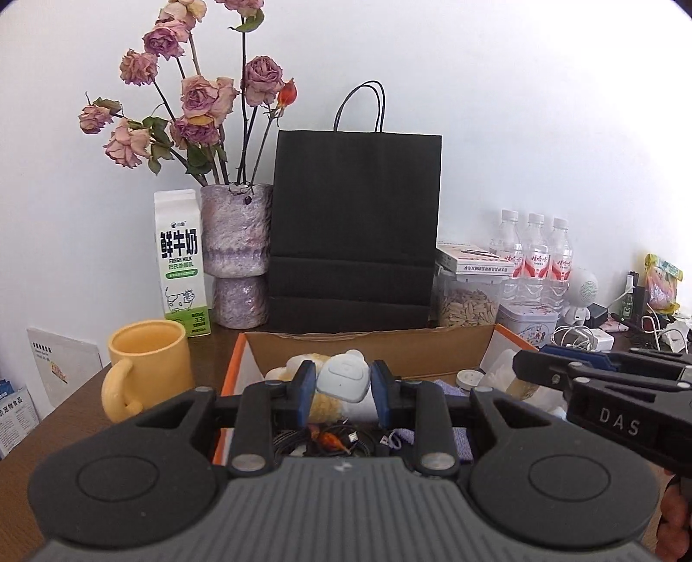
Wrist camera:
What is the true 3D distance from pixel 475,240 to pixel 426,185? Approx. 19.2 centimeters.
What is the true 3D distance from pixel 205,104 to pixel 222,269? Approx. 25.1 centimeters.
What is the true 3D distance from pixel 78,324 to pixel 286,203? Approx. 72.7 centimeters.
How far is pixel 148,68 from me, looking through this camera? Approx. 34.4 centimeters.
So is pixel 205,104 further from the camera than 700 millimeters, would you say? No.
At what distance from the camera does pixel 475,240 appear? Approx. 57.5 centimeters.
